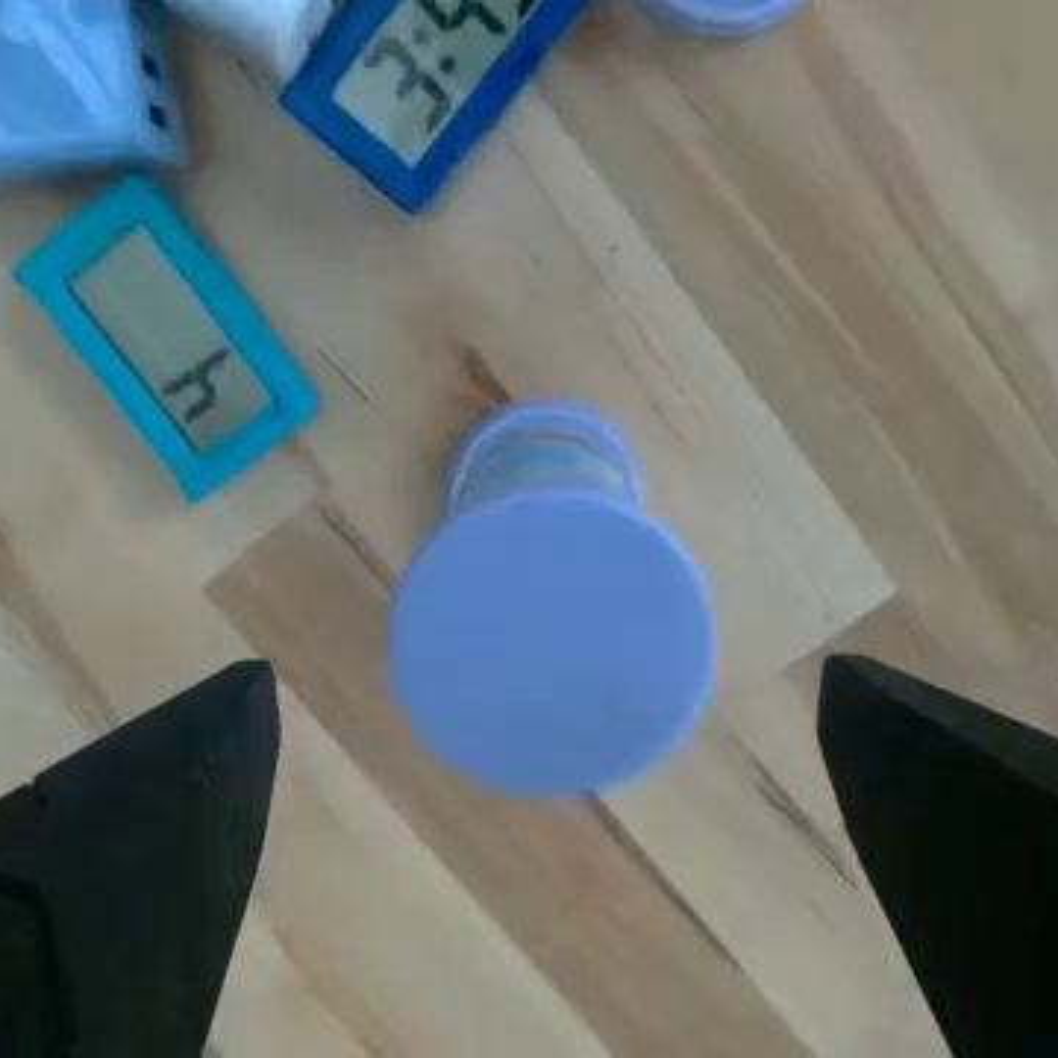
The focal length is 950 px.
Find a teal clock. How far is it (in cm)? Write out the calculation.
Position in the image: (166, 330)
Edge pixels: (76, 213), (263, 454)
Size in pixels = √((263 - 76)² + (454 - 213)²) = 305 px
True size ≈ 6.3 cm
Distance = focal length × true size / size in pixels = 950 × 6.3 / 305 = 19.6 cm
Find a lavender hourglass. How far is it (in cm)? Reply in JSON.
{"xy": [551, 633], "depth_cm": 12.4}
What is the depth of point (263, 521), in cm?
22.7
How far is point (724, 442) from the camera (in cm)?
21.6
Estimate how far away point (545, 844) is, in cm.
24.4
